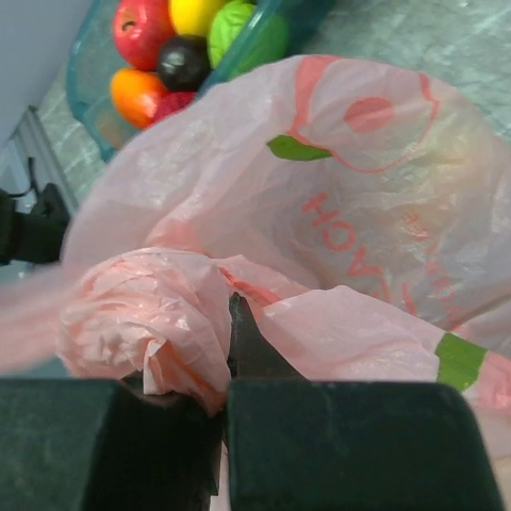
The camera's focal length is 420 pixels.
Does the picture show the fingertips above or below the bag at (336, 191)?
Below
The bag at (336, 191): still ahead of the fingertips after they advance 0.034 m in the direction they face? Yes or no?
Yes
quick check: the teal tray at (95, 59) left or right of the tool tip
Left
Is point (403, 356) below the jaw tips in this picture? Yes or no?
Yes
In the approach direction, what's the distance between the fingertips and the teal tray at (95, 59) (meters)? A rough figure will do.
0.39 m
